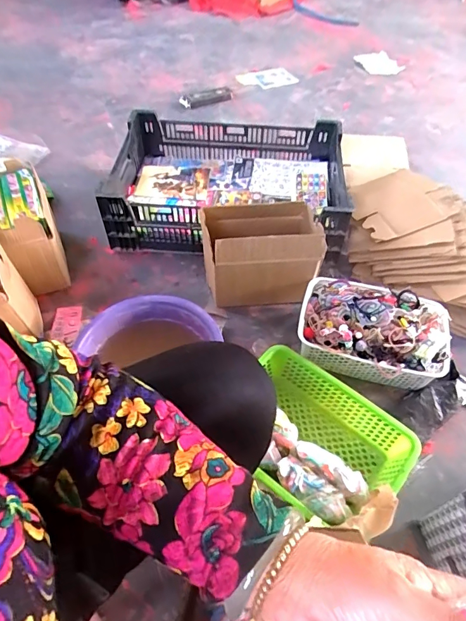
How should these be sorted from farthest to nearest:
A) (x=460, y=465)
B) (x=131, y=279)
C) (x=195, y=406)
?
(x=131, y=279), (x=460, y=465), (x=195, y=406)

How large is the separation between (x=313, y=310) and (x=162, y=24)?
1.937 meters

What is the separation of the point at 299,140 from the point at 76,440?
113.1 centimetres

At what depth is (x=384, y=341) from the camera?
0.819 m

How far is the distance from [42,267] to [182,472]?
85.5 cm

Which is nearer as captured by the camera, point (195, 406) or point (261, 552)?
point (261, 552)

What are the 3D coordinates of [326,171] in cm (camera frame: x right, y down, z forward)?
(27.4, -40.8, 121.6)

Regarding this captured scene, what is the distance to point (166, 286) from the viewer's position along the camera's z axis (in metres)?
1.071

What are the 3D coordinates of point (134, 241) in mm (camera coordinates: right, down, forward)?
(-259, -182, 1090)

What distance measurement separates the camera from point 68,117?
1761 millimetres

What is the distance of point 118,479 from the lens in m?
0.276

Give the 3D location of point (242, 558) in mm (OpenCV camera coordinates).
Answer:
(6, 147, 245)

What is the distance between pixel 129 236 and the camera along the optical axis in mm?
1072

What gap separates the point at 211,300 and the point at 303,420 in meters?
0.381

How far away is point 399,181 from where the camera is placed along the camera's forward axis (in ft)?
3.832

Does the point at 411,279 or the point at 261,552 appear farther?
the point at 411,279

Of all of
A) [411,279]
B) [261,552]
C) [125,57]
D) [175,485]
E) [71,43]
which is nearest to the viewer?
[261,552]

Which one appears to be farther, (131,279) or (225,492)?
(131,279)

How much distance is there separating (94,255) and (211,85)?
3.340 feet

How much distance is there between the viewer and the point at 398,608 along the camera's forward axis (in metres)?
0.213

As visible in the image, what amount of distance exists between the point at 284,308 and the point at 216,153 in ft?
1.796

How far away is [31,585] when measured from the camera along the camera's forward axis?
21.9 cm

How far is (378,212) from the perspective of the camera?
110.4cm
